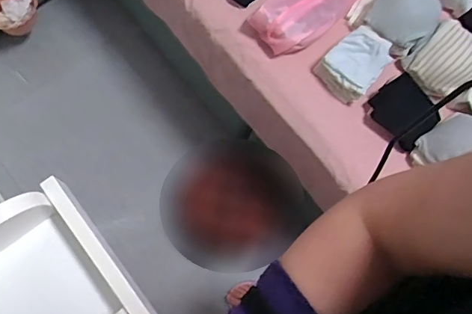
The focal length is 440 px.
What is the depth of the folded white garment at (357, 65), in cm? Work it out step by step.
Opposite edges: (328, 91), (382, 37)
Actual size ≈ 15.4 cm
Apparent size = √((382 − 328)² + (91 − 37)²) = 76 px
Depth = focal length × actual size / apparent size = 440 × 15.4 / 76 = 89.2 cm
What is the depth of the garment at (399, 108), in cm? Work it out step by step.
Opposite edges: (380, 87), (424, 134)
Actual size ≈ 12.9 cm
Apparent size = √((424 − 380)² + (134 − 87)²) = 64 px
Depth = focal length × actual size / apparent size = 440 × 12.9 / 64 = 88.7 cm
